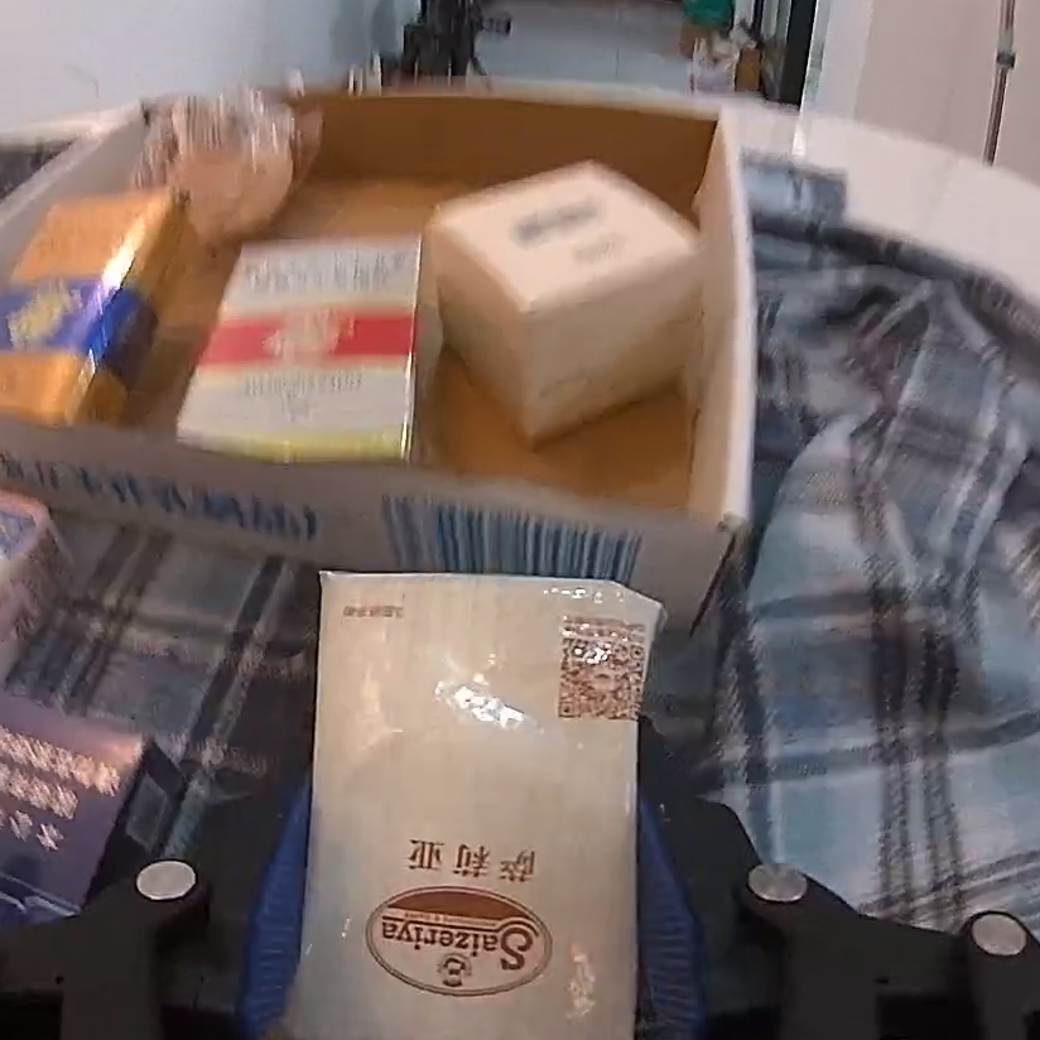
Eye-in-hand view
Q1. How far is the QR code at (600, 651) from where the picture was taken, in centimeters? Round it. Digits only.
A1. 11

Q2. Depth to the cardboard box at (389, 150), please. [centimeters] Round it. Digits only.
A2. 27

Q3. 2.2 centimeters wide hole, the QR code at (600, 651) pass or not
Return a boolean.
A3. True

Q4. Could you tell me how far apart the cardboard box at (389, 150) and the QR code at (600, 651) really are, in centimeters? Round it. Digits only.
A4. 24

